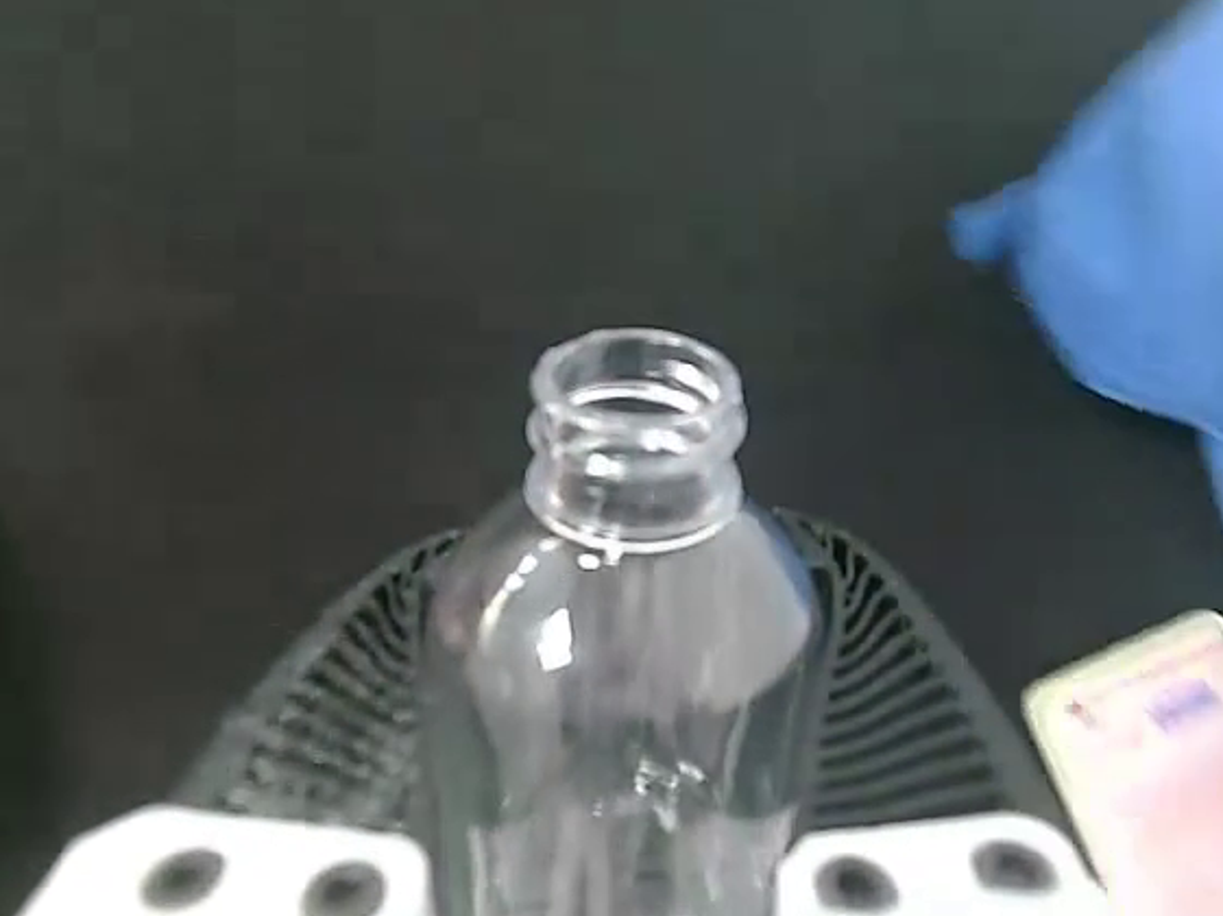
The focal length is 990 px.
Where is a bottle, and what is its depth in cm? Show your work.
Pixel: (624, 651)
Edge pixels: (428, 625), (818, 625)
Apparent size = 818 − 428 = 390 px
Physical size ≈ 4.3 cm
Distance = focal length × physical size ÷ apparent size = 990 × 4.3 ÷ 390 = 10.9 cm
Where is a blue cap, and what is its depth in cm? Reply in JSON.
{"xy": [1195, 245], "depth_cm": 29.2}
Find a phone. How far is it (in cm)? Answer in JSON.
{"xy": [1191, 790], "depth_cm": 29.8}
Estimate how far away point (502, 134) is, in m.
0.330
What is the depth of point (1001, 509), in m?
0.319
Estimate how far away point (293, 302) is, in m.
0.303
